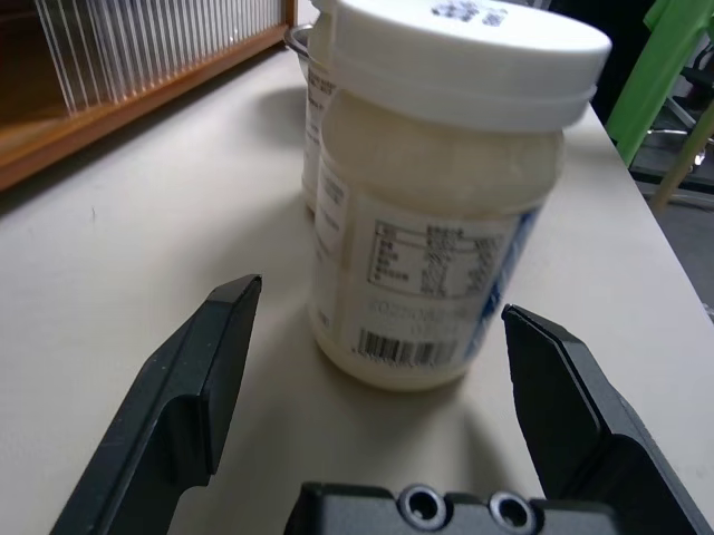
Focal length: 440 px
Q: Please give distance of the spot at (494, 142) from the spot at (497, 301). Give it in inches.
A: Roughly 1.8 in in a straight line.
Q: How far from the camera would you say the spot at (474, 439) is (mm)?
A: 119 mm or so.
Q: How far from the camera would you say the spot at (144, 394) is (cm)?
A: It's about 6.7 cm away.
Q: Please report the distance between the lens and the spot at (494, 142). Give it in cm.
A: Around 8.6 cm.
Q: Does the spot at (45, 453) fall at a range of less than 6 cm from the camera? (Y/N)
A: N
